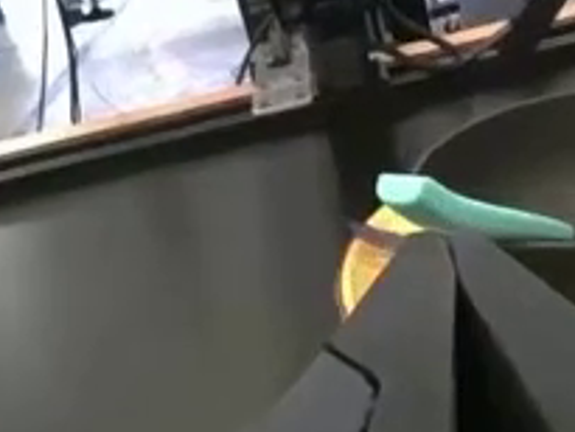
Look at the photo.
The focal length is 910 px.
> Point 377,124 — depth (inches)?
It's about 27.4 inches away.
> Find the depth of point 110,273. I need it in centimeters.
Roughly 59.1 centimeters from the viewpoint.
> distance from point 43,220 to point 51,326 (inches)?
Around 6.9 inches.
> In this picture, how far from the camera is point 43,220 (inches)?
Point 43,220 sits about 27.7 inches away.
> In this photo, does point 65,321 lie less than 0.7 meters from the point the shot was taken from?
Yes
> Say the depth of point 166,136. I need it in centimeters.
Its depth is about 76.1 centimeters.
